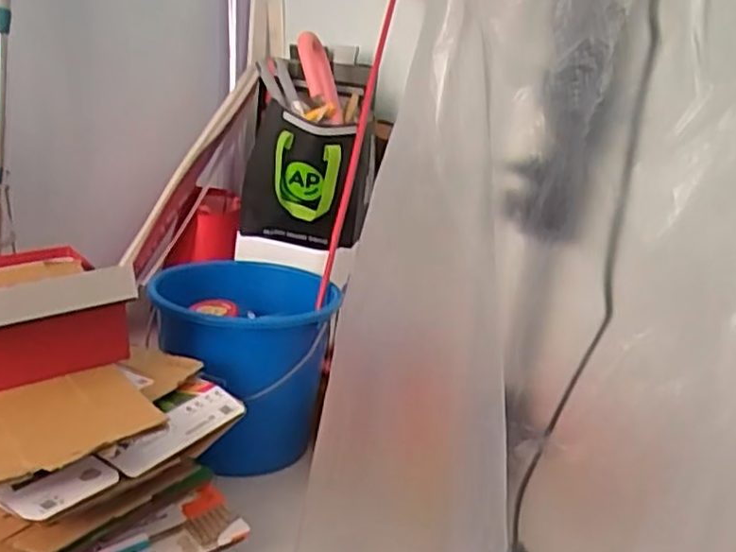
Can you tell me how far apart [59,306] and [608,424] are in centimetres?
56.9

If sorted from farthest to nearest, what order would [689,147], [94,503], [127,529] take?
[127,529]
[94,503]
[689,147]

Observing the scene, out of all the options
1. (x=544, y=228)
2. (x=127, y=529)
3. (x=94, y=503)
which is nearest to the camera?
(x=544, y=228)

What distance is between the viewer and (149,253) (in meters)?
1.495

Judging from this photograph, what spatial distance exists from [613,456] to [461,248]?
0.634 metres

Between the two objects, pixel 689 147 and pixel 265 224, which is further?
pixel 265 224

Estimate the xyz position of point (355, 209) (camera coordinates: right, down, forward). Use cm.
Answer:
(-2.2, -11.5, 123.8)

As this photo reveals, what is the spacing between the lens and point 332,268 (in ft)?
4.244

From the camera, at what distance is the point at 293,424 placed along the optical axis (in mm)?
1189

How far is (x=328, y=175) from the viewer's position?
119.4 centimetres

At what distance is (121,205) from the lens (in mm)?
1564

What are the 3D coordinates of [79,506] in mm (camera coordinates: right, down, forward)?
(-291, 233, 717)

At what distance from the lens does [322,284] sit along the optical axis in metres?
1.160

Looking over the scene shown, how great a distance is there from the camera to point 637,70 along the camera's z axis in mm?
426

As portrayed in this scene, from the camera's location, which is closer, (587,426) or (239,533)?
(587,426)

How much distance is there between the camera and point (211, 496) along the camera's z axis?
0.920 meters

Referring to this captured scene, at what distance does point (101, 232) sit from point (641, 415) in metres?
1.372

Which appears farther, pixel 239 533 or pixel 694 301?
pixel 239 533

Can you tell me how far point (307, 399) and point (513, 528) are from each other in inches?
26.86

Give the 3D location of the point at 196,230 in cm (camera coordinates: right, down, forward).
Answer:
(-34.2, -9.1, 141.6)

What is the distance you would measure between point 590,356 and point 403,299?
77.3 cm

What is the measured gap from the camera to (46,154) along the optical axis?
1.574 meters

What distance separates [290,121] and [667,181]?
86.3 centimetres
